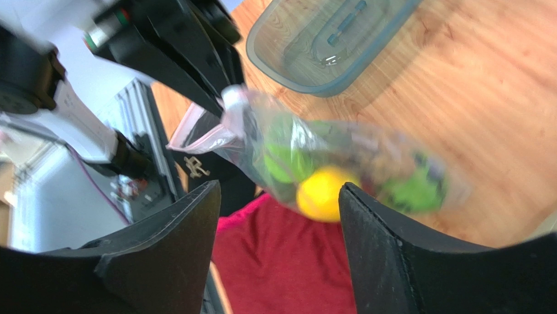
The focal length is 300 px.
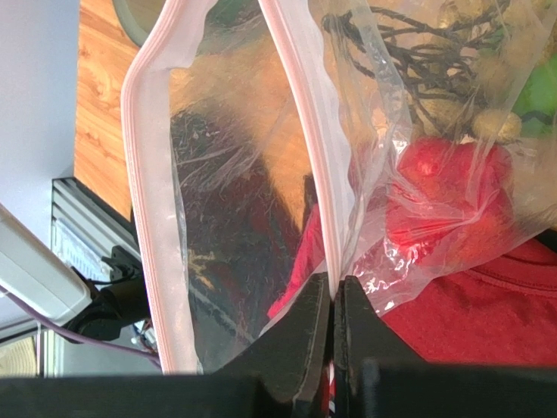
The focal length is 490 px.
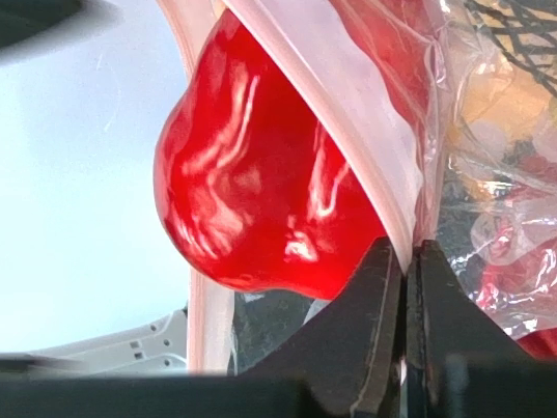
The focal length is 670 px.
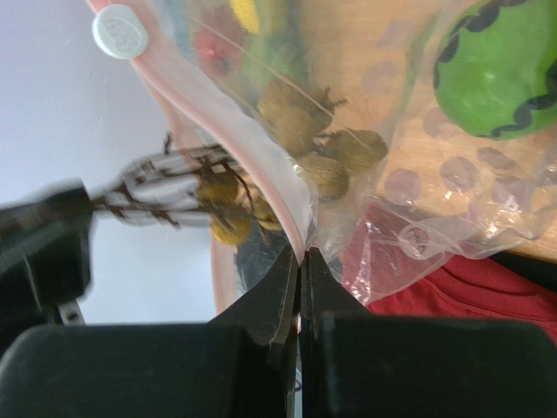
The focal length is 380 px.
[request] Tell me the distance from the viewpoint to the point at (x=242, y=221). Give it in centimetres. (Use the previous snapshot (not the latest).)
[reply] 17.9cm
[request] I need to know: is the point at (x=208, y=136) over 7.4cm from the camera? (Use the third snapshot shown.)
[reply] Yes
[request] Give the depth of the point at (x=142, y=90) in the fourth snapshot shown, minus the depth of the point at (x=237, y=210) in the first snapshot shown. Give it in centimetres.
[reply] 26.5cm
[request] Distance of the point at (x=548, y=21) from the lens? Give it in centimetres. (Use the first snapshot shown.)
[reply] 41.6cm
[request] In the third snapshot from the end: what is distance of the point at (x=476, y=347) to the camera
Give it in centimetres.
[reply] 35.4cm
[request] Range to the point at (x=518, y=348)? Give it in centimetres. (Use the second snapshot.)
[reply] 33.2cm
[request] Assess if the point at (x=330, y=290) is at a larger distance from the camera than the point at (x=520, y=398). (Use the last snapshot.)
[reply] Yes
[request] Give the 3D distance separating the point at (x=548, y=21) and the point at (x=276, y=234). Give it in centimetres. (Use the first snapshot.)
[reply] 50.1cm
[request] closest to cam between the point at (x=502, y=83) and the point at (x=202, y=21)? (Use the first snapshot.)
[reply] The point at (x=202, y=21)
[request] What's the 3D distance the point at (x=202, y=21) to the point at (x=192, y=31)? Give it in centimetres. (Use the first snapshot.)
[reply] 1.8cm
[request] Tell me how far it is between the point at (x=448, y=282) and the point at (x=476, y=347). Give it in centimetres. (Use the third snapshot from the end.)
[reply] 5.4cm
